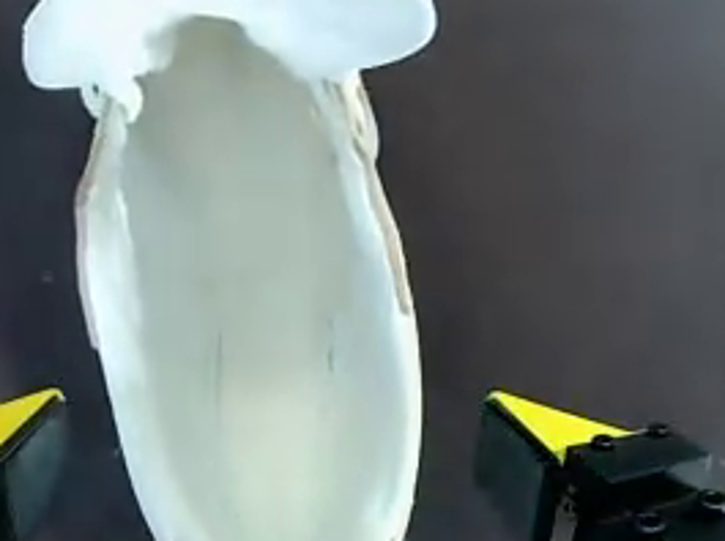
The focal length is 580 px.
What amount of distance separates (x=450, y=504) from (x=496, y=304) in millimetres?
89

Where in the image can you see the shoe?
(247, 315)

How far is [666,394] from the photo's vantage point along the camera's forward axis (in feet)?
0.852

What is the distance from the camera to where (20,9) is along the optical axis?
0.764ft

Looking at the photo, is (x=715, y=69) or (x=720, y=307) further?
(x=715, y=69)

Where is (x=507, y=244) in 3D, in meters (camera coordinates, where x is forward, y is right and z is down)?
(0.256, 0.066, -0.011)

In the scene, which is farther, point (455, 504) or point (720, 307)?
point (720, 307)

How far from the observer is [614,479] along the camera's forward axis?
0.073 m

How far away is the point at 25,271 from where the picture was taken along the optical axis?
21.8 centimetres

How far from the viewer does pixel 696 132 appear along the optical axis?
0.286 m

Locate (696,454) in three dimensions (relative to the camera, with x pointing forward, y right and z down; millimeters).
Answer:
(78, 54, 31)

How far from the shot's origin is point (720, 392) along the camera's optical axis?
266 millimetres

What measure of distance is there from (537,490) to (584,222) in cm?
19.9

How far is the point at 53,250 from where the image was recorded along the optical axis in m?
0.221

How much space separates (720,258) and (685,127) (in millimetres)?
76

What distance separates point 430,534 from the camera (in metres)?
0.232

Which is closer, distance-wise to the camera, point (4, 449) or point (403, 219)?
point (4, 449)

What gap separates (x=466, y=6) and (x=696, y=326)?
0.677 ft
